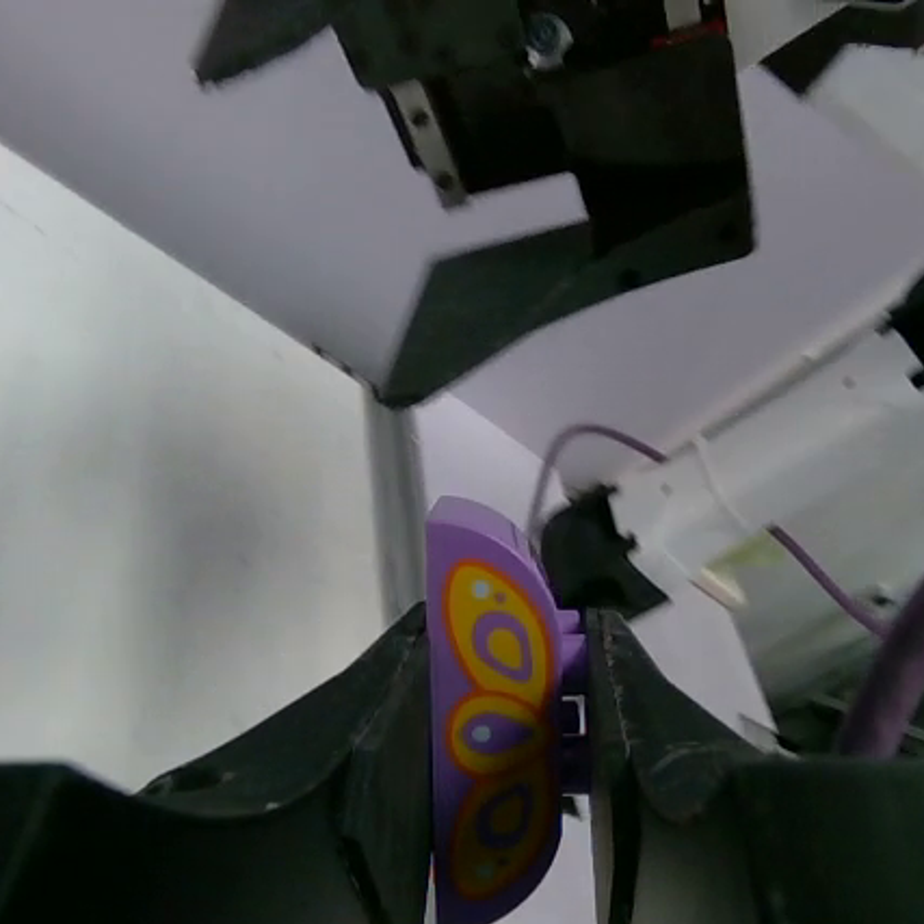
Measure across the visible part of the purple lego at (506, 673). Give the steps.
True size ≈ 5.7 cm
Edges: (502, 518), (513, 907)
Size in the image = √((513 − 502)² + (907 − 518)²) = 389 px
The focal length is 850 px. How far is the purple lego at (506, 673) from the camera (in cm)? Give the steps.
Depth = focal length × true size / size in the image = 850 × 5.7 / 389 = 12.5 cm
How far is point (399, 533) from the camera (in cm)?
60.7
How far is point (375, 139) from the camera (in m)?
0.603
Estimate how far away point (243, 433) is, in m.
0.527
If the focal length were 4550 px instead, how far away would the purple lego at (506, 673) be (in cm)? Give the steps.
Depth = focal length × true size / size in the image = 4550 × 5.7 / 389 = 66.7 cm
